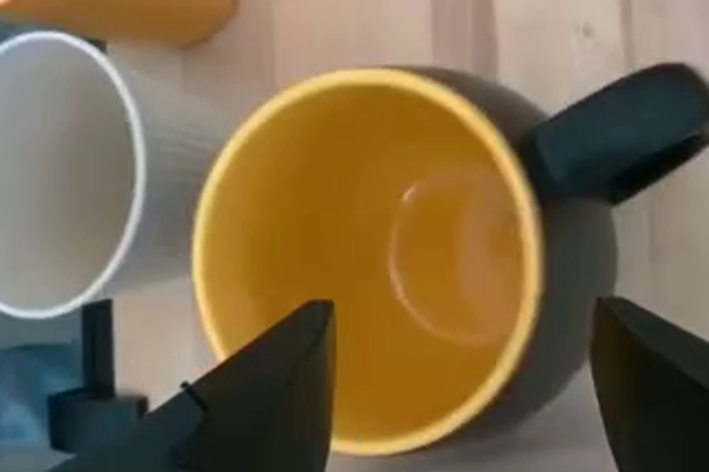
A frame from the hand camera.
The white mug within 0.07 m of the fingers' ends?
no
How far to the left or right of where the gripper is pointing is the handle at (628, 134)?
right: 0.041 m
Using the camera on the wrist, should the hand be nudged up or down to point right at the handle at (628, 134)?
up
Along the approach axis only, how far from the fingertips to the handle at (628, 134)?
0.057 m
